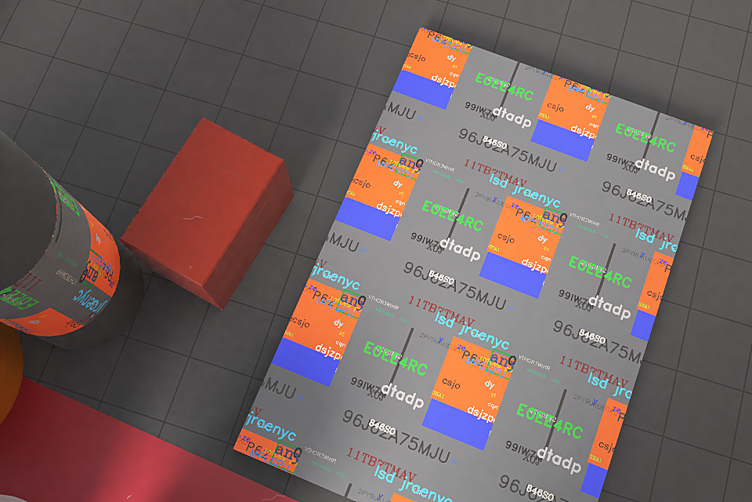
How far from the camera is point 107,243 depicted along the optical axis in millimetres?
350

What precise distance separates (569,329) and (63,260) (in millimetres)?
233

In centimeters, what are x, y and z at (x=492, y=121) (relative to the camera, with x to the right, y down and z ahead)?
(6.1, -6.8, 41.7)

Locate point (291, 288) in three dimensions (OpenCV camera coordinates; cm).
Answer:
(-4.3, 1.9, 40.2)

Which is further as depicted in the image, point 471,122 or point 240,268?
point 471,122

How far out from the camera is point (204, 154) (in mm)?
368

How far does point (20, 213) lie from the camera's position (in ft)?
0.869

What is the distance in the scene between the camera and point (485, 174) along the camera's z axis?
0.408 meters

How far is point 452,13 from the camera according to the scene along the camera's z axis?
44.7cm

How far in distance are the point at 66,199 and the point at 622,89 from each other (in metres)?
0.293

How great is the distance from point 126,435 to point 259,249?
111 mm

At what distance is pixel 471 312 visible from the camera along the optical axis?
388 mm

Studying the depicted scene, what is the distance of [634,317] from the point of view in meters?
0.388

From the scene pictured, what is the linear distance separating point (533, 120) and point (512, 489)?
0.614 feet

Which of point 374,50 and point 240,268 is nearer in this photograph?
point 240,268

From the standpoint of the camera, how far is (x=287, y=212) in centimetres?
41.3

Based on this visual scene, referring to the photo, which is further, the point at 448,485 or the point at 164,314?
the point at 164,314

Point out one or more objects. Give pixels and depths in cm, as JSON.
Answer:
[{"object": "block", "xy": [211, 212], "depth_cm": 36.0}]
